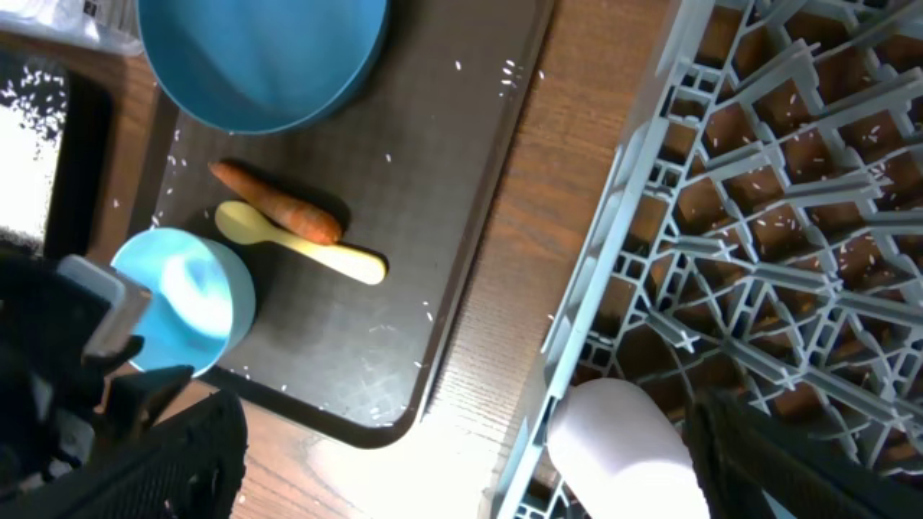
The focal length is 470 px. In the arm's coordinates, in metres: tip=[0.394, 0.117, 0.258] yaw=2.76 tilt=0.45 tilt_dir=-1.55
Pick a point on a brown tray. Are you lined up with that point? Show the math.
Brown tray: pixel (395, 165)
Going straight down, the gripper lands at: (522, 298)
Error right in the image ≈ -0.099 m
Error up in the image ≈ 0.102 m
Image right, in the arm's axes = (cos(yaw), sin(yaw)) = (cos(2.76), sin(2.76)) = (-0.928, 0.372)
Image up, in the arm's axes = (-sin(yaw), cos(yaw)) = (-0.372, -0.928)
Move = error right * image right + error up * image up = -0.099 * (-0.928, 0.372) + 0.102 * (-0.372, -0.928) = (0.054, -0.131) m
Goal = tip + move = (0.394, 0.117) + (0.054, -0.131) = (0.448, -0.014) m
Distance to move = sqrt(0.054^2 + (-0.131)^2) = 0.142 m
Lined up (within 0.02 m)? 0.142 >= 0.02, so no
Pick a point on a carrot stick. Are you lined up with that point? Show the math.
Carrot stick: pixel (296, 215)
Going straight down, the gripper lands at: (522, 298)
Error right in the image ≈ -0.171 m
Error up in the image ≈ 0.062 m
Image right, in the arm's axes = (cos(yaw), sin(yaw)) = (cos(2.76), sin(2.76)) = (-0.928, 0.372)
Image up, in the arm's axes = (-sin(yaw), cos(yaw)) = (-0.372, -0.928)
Move = error right * image right + error up * image up = -0.171 * (-0.928, 0.372) + 0.062 * (-0.372, -0.928) = (0.136, -0.121) m
Goal = tip + move = (0.394, 0.117) + (0.136, -0.121) = (0.530, -0.004) m
Distance to move = sqrt(0.136^2 + (-0.121)^2) = 0.182 m
Lined up (within 0.02 m)? 0.182 >= 0.02, so no
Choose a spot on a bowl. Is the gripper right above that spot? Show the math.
Bowl: pixel (261, 62)
Going straight down, the gripper lands at: (522, 298)
Error right in the image ≈ -0.212 m
Error up in the image ≈ 0.188 m
Image right, in the arm's axes = (cos(yaw), sin(yaw)) = (cos(2.76), sin(2.76)) = (-0.928, 0.372)
Image up, in the arm's axes = (-sin(yaw), cos(yaw)) = (-0.372, -0.928)
Move = error right * image right + error up * image up = -0.212 * (-0.928, 0.372) + 0.188 * (-0.372, -0.928) = (0.127, -0.253) m
Goal = tip + move = (0.394, 0.117) + (0.127, -0.253) = (0.521, -0.136) m
Distance to move = sqrt(0.127^2 + (-0.253)^2) = 0.283 m
Lined up (within 0.02 m)? 0.283 >= 0.02, so no
